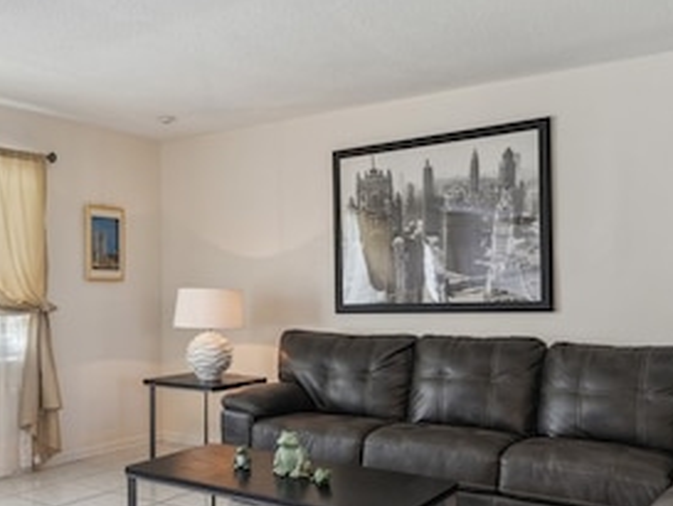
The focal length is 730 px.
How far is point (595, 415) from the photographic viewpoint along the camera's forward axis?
360cm

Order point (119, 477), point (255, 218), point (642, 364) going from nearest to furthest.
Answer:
point (642, 364), point (119, 477), point (255, 218)

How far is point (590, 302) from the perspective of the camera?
412cm

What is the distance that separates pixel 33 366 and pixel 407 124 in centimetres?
280

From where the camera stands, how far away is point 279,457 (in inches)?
113

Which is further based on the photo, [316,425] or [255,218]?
[255,218]

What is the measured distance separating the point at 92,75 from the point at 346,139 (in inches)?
66.7

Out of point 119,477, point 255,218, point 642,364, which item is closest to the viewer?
point 642,364

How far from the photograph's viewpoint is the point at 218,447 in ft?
11.1

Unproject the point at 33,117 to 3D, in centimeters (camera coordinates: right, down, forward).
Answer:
(-201, -89, 467)

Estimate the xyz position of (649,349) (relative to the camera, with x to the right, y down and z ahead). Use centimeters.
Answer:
(146, 47, 370)

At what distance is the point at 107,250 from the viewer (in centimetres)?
514

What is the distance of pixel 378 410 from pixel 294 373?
24.1 inches

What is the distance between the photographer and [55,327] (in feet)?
15.4

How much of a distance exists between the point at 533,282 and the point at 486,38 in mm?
1357

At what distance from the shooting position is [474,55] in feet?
12.8

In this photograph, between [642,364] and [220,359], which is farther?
[220,359]

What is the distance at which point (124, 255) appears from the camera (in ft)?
17.4

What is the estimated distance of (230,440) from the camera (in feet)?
13.2

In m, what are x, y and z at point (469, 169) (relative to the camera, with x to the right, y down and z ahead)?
(0.74, -0.47, 4.42)

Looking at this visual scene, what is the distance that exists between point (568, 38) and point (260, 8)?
1.51 metres

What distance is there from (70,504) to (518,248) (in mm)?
2857

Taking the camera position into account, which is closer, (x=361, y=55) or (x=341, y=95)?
(x=361, y=55)
